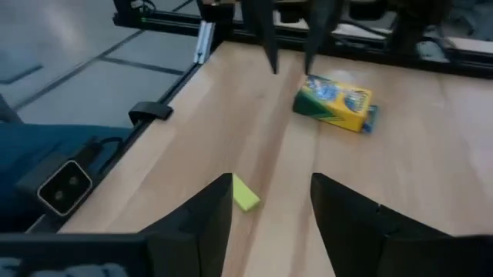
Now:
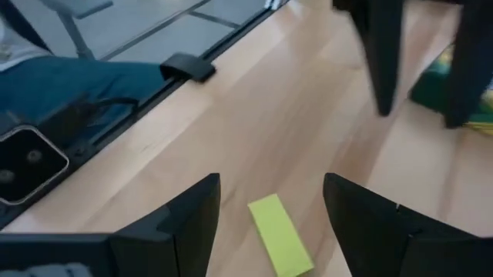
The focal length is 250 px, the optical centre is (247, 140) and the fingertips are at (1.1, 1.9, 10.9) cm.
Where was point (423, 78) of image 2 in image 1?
[297, 97]
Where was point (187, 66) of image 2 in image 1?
[151, 109]
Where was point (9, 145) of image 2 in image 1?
[61, 174]
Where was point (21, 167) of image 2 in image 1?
[67, 189]
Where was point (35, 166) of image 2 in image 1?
[74, 188]
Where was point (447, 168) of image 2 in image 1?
[314, 149]
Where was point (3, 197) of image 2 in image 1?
[58, 210]
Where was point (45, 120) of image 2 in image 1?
[74, 157]
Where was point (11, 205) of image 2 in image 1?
[61, 216]
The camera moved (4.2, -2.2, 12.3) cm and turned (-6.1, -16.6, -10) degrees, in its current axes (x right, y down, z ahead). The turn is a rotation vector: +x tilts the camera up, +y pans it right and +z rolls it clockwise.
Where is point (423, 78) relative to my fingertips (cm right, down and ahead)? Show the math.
Match in image 1: (297, 97)
Lens distortion: small, but the shift is too small to rely on once the turn is undone
Estimated depth ≈ 19.0 cm
Right of the camera ≈ 13.5 cm
Down from the camera ≈ -4.8 cm
From the fingertips = (right, down, depth) − fingertips = (13.5, -4.8, 19.0) − (1.1, 1.9, 10.9) = (12.4, -6.7, 8.1) cm
Would the fingertips close on that exact spot? no
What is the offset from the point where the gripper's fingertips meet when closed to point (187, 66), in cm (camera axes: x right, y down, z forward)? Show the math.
Match in image 1: (151, 109)
Lens distortion: small
With the camera's turn undone = (151, 109) rotated by (6.1, 16.6, 10) degrees = (235, 75)
Shift in x = 235 − 187 = 48 px
Pixels from centre = 235 − 247 = -12 px
Depth = (focal length × move right − pixels from centre × move ahead) ÷ shift = (250 × 4.2 − (-12) × 12.3) ÷ 48 = (1050 − (-147.6)) ÷ 48 = 1197.6 ÷ 48 = 24.9 cm
Right of the camera = (x − centre x) × depth ÷ focal length = (187 − 247) × 24.9 ÷ 250 = -6.0 cm
Down from the camera = (y − centre y) × depth ÷ focal length = (66 − 140) × 24.9 ÷ 250 = -7.4 cm
From the fingertips = (right, down, depth) − fingertips = (-6.0, -7.4, 24.9) − (1.1, 1.9, 10.9) = (-7.1, -9.3, 14.0) cm
Would the fingertips close on that exact spot? no
